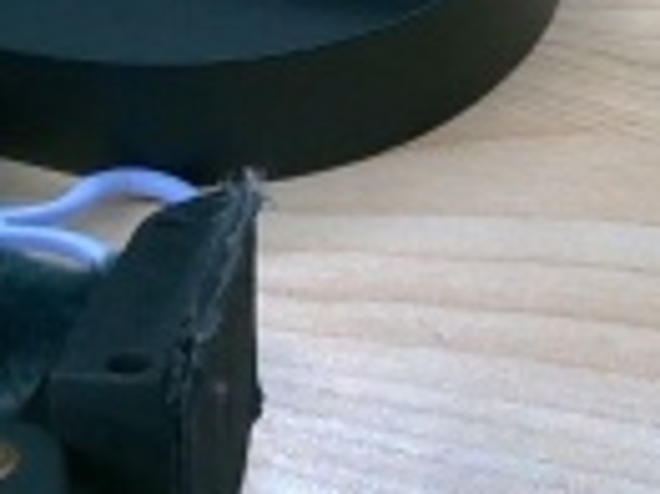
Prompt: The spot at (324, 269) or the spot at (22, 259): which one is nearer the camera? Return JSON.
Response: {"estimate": "spot at (22, 259)"}

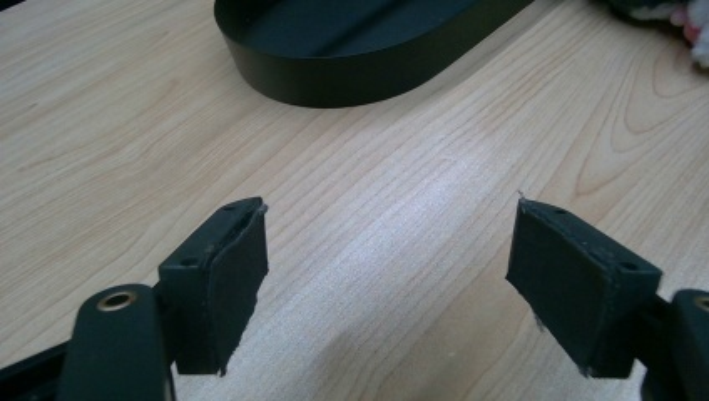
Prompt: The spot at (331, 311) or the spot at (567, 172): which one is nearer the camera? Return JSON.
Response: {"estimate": "spot at (331, 311)"}

